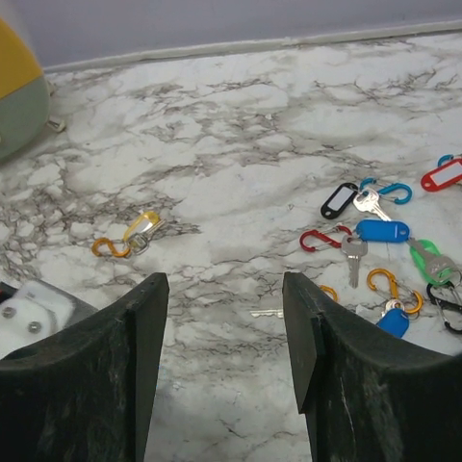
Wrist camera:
- If a perception system reported the orange carabiner @ [100, 241]'s side relative to the gripper in the camera view with left and right swapped by a bug, which side would it report, right or left?
= right
- Suppose the picture is shown in a mirror. Does the blue carabiner @ [396, 187] then appear on the right?
= no
- If the image were wrongly displayed as its mirror image, which way would one look from the red carabiner @ [314, 233] to find the red tag @ [457, 168], right or left?
= left
- Suppose you stand behind the camera facing the same way. Which shoulder, left or right, is the orange carabiner @ [100, 241] closer to?
= left
- From the point of view of a person staring straight into this camera, is the blue carabiner @ [396, 187] toward their right or left?
= left
- For a viewer looking at a mirror reflection of this photo, which item sits on the left-hand side, the red tag @ [457, 168] or the red carabiner @ [314, 233]?
= the red tag
